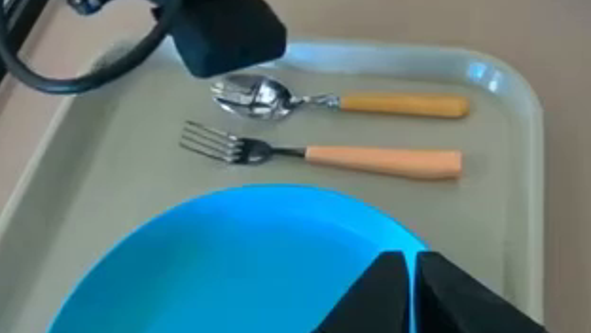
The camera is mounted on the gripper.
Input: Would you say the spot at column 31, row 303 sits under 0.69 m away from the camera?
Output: yes
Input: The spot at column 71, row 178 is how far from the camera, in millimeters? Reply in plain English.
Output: The camera is separated from the spot at column 71, row 178 by 463 mm.
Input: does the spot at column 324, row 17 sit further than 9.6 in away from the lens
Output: yes
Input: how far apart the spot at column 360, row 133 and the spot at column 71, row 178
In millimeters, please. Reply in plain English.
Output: A straight line from the spot at column 360, row 133 to the spot at column 71, row 178 would be 214 mm long.
